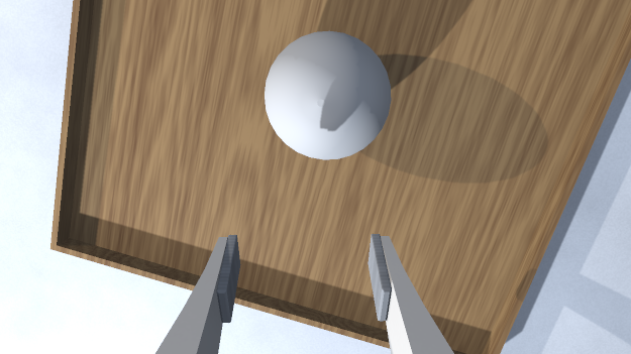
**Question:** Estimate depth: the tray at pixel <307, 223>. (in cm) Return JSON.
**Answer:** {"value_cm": 17.3}

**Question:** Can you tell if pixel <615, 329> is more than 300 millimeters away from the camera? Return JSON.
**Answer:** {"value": false}

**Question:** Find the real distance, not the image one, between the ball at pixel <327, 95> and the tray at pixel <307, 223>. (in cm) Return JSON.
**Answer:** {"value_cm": 6.7}

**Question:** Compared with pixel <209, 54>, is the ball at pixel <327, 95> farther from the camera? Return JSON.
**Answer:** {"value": false}

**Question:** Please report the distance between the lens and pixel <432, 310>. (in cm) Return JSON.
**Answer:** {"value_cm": 17.6}

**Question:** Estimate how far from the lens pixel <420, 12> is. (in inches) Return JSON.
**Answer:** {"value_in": 5.9}

